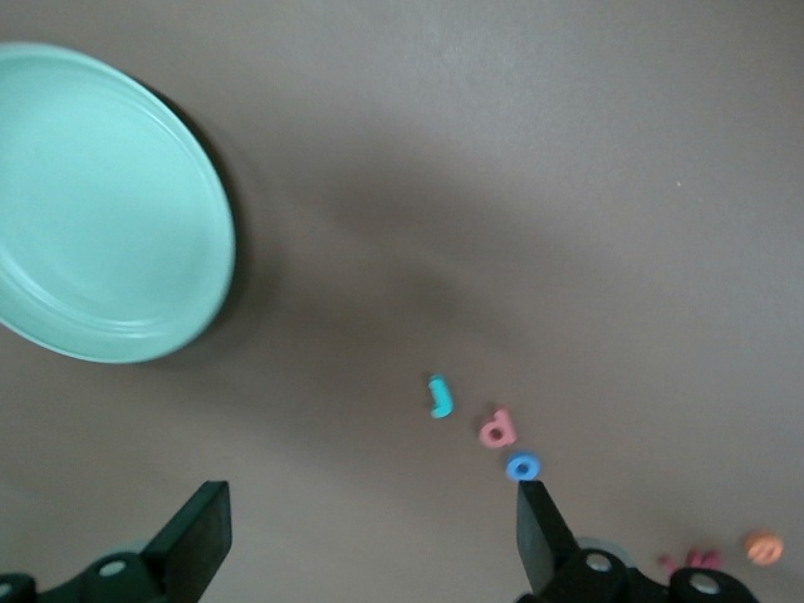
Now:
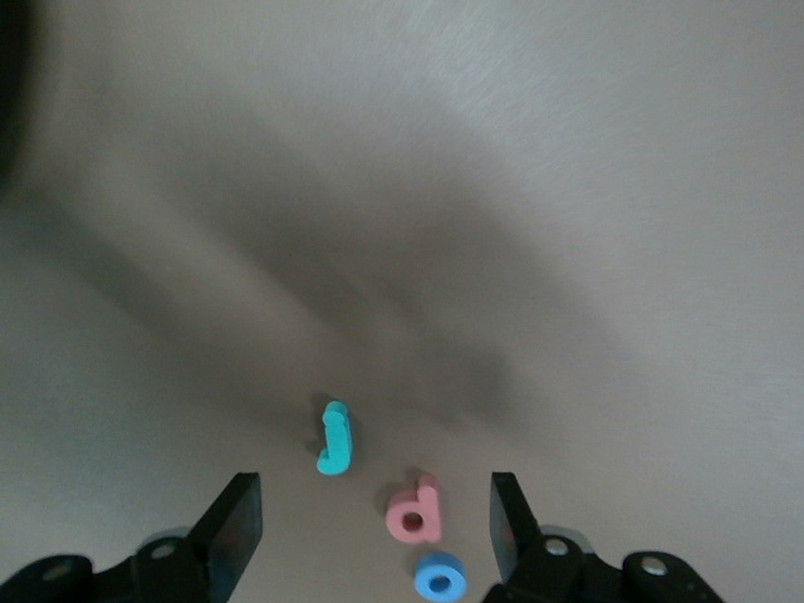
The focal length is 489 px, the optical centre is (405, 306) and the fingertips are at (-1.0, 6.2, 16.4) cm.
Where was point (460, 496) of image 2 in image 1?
[522, 412]
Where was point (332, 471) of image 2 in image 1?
[442, 415]
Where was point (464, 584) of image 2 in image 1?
[539, 464]
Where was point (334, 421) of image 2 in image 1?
[437, 386]
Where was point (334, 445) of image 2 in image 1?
[440, 400]
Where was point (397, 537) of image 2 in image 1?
[489, 446]
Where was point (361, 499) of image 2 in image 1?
[462, 428]
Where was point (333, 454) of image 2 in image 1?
[440, 405]
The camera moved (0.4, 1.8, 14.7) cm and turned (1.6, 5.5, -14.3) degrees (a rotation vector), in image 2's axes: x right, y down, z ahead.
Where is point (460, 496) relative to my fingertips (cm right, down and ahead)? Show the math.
Same point in image 1: (522, 412)
Lens distortion: small
With the camera's turn undone = (522, 412) rotated by (-1.6, -5.5, 14.3) degrees = (443, 444)
Disparity in y = 444 - 496 = -52 px
Pixels from centre = 444 - 306 = 138 px
Depth = (focal length × move down - pixels from centre × move ahead) / disparity = (489 × 1.8 - 138 × 14.7) / (-52) = (880.2 - 2028.6) / (-52) = -1148.4 / (-52) = 22.1 cm
Right of the camera = (x - centre x) × depth / focal length = (460 - 405) × 22.1 / 489 = 2.5 cm
Down from the camera = (y - centre y) × depth / focal length = (496 - 306) × 22.1 / 489 = 8.6 cm
Offset = (right, down, depth) - fingertips = (2.5, 8.6, 22.1) - (-1.0, 6.2, 16.4) = (3.5, 2.4, 5.7) cm
If I closed now, would that point be between the fingertips? no
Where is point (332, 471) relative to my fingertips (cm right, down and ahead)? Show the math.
Same point in image 1: (442, 415)
Lens distortion: small
With the camera's turn undone = (442, 415) rotated by (-1.6, -5.5, 14.3) degrees = (366, 429)
Disparity in y = 429 - 471 = -42 px
Pixels from centre = 429 - 306 = 123 px
Depth = (focal length × move down - pixels from centre × move ahead) / disparity = (489 × 1.8 - 123 × 14.7) / (-42) = (880.2 - 1808.1) / (-42) = -927.9 / (-42) = 22.1 cm
Right of the camera = (x - centre x) × depth / focal length = (332 - 405) × 22.1 / 489 = -3.3 cm
Down from the camera = (y - centre y) × depth / focal length = (471 - 306) × 22.1 / 489 = 7.5 cm
Offset = (right, down, depth) - fingertips = (-3.3, 7.5, 22.1) - (-1.0, 6.2, 16.4) = (-2.3, 1.3, 5.7) cm
If I closed now, would that point be between the fingertips? no
